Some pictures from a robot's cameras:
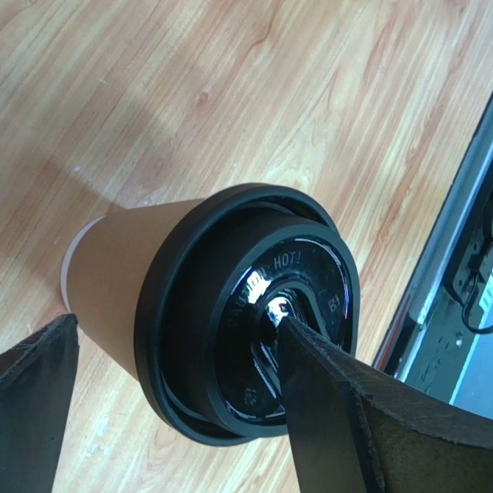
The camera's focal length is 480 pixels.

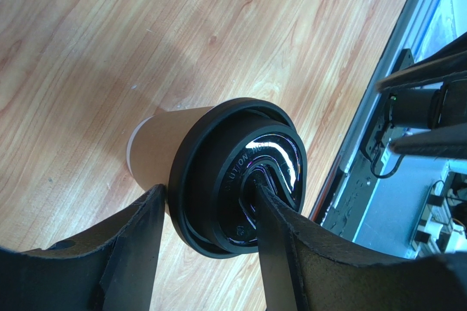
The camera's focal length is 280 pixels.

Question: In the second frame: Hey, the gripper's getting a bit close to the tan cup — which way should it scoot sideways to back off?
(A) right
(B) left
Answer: (A)

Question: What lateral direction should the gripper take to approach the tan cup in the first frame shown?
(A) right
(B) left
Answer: (B)

